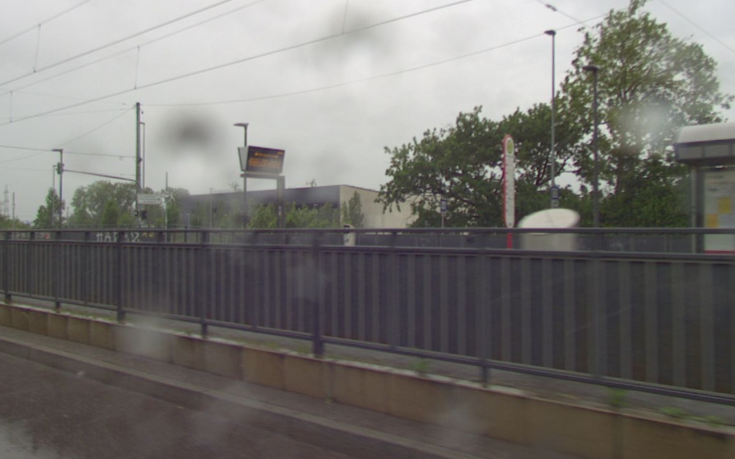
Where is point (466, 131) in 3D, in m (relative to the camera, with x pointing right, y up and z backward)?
(5.14, 5.01, -35.04)

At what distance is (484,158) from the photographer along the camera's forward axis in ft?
113

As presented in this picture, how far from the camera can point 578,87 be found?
1184 inches

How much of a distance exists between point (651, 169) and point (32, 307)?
2581cm

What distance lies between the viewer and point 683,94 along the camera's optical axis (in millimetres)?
28554

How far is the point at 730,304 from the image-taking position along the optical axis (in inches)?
138

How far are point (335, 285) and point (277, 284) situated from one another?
66 centimetres

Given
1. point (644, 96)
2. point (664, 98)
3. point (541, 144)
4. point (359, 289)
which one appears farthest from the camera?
point (541, 144)

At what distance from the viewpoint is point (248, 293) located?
5.69 m

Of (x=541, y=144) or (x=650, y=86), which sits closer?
(x=650, y=86)

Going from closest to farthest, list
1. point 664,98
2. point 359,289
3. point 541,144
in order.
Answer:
1. point 359,289
2. point 664,98
3. point 541,144

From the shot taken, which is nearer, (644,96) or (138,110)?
(644,96)

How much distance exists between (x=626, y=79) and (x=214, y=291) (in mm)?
26929

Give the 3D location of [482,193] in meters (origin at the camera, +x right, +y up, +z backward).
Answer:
(5.68, 1.76, -33.59)

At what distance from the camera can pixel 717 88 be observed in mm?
27836

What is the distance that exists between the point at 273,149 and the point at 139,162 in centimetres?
3569

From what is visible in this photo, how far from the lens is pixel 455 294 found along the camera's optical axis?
440 centimetres

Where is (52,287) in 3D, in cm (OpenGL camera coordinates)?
(-379, -69, -763)

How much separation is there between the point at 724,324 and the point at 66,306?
7076 millimetres

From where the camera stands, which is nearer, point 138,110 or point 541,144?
point 541,144

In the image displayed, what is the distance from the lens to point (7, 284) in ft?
28.1

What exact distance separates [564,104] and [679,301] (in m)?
28.8

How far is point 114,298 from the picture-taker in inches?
274
